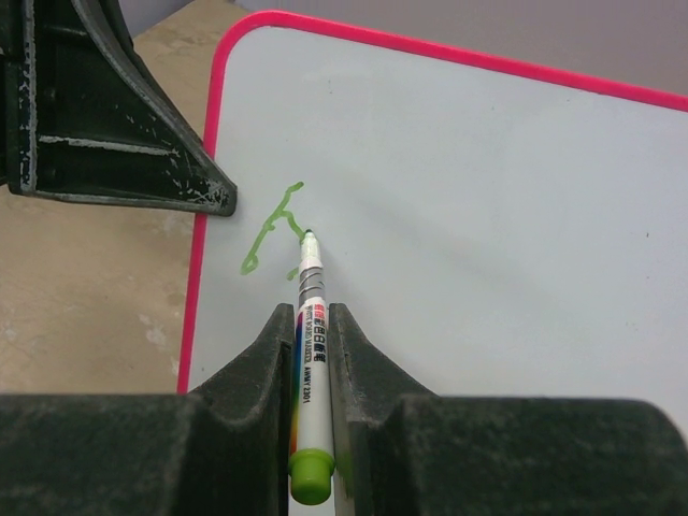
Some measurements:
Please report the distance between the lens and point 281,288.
22.9 centimetres

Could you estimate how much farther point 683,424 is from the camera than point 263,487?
19.7 centimetres

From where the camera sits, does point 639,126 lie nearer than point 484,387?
yes

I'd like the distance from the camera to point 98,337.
36.1 centimetres

